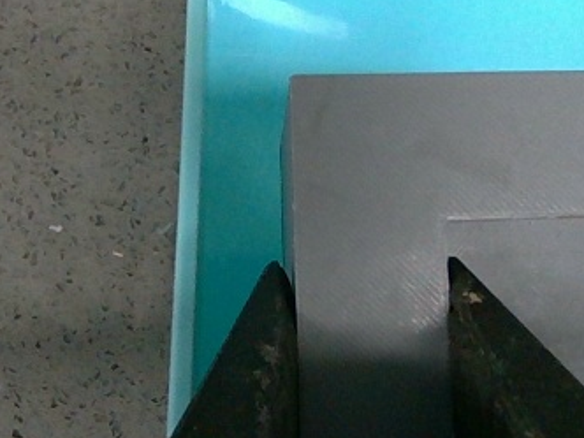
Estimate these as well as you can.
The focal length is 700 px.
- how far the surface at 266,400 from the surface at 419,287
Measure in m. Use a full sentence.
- As the crow flies, the surface at 266,400 to the surface at 419,287 is 0.026 m.
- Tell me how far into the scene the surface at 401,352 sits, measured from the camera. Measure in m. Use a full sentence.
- The surface at 401,352 has a depth from the camera of 0.088 m.
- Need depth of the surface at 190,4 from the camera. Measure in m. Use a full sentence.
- From the viewpoint of this photo, the surface at 190,4 is 0.142 m away.
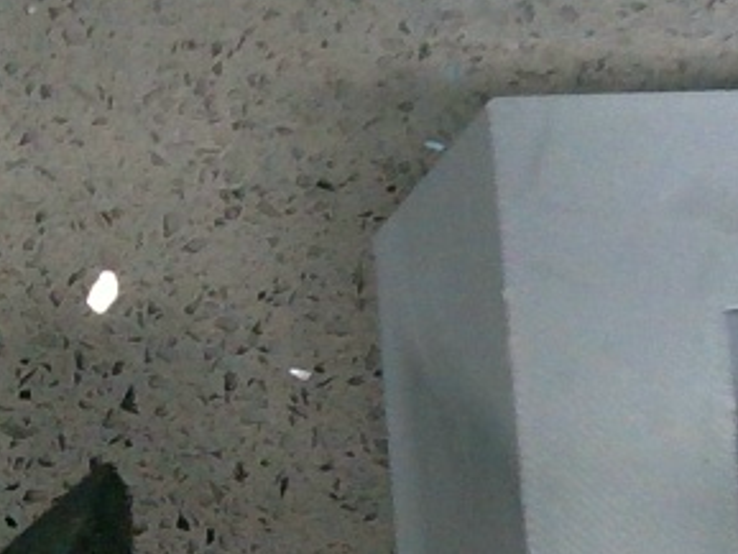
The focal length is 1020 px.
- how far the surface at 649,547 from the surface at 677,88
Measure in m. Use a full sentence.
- As the crow flies, the surface at 649,547 to the surface at 677,88 is 0.111 m.
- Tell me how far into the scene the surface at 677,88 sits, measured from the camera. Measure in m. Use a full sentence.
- The surface at 677,88 has a depth from the camera of 0.177 m.
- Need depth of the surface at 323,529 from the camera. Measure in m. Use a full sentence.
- From the viewpoint of this photo, the surface at 323,529 is 0.160 m away.
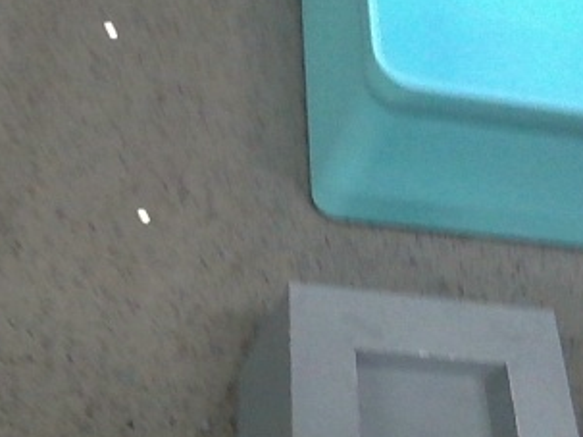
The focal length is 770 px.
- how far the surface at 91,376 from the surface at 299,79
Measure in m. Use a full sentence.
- As the crow flies, the surface at 91,376 to the surface at 299,79 is 0.188 m.
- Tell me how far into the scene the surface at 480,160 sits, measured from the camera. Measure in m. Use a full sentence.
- The surface at 480,160 has a depth from the camera of 0.305 m.
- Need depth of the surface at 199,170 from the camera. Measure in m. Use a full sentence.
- From the viewpoint of this photo, the surface at 199,170 is 0.348 m away.
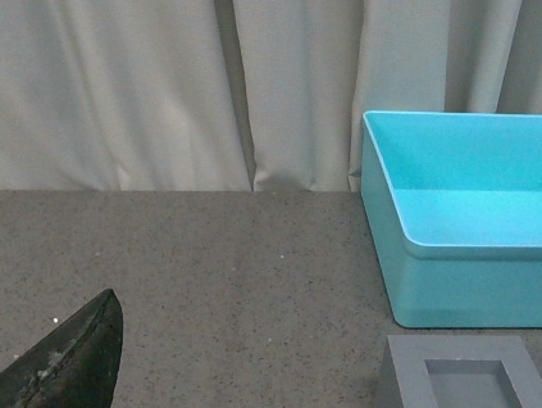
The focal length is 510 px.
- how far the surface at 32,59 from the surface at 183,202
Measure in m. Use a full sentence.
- As the crow flies, the surface at 32,59 to the surface at 183,202 is 0.218 m.
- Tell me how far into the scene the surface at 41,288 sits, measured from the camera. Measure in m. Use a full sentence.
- The surface at 41,288 has a depth from the camera of 0.480 m.
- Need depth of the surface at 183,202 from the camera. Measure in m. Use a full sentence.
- From the viewpoint of this photo, the surface at 183,202 is 0.604 m away.
